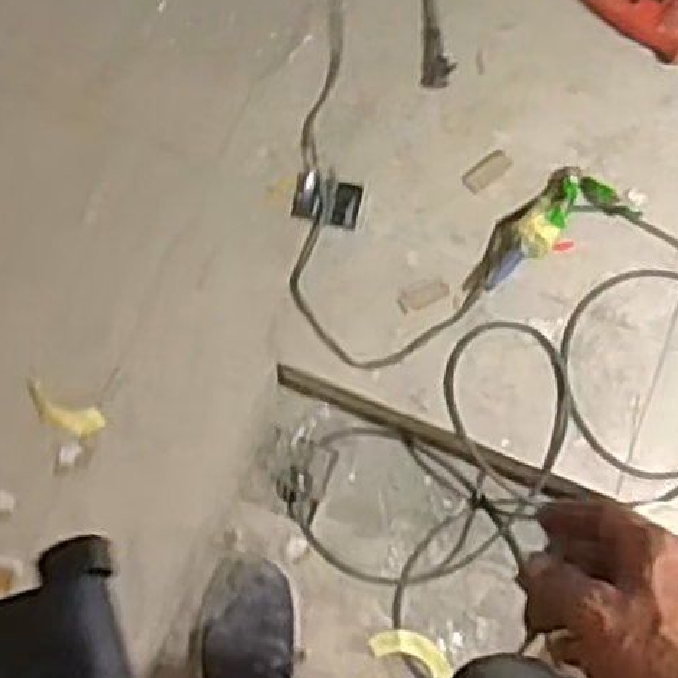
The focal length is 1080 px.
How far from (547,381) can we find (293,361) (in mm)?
302

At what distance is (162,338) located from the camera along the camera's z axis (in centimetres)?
131.9

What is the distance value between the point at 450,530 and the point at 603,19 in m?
0.69

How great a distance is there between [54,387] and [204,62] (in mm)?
449

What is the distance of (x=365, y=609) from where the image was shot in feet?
4.49

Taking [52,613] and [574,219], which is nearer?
[52,613]

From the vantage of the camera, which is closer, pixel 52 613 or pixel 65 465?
pixel 52 613

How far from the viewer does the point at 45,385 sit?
130.9 centimetres

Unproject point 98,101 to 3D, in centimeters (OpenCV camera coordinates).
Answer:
(-30.9, -30.7, 138.7)

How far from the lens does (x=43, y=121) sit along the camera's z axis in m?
1.39

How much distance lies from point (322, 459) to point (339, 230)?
0.29 m

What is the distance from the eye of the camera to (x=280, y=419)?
140.8 cm

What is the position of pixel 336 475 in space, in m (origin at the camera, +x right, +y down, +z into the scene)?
(-0.001, 0.169, 1.400)

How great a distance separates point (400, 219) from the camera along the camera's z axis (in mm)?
1324

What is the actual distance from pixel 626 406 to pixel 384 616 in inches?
15.42

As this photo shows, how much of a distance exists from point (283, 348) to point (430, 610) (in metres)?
0.37

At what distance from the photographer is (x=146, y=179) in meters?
1.36

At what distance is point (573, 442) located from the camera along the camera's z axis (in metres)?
1.27

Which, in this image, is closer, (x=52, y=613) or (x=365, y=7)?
(x=52, y=613)

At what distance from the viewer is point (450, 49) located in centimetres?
137.5

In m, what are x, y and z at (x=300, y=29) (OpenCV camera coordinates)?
(-0.051, -0.406, 1.388)
